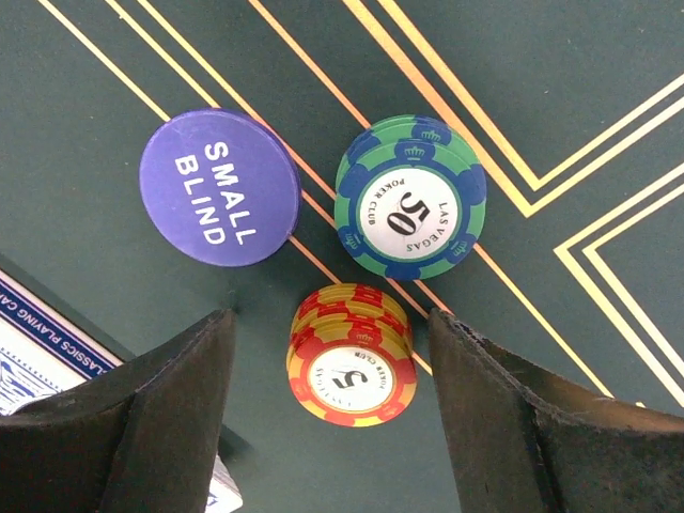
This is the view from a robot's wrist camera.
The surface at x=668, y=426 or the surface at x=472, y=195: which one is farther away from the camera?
surface at x=472, y=195
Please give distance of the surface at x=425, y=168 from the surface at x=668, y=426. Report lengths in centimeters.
7.6
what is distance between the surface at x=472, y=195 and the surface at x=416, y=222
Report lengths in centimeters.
1.6
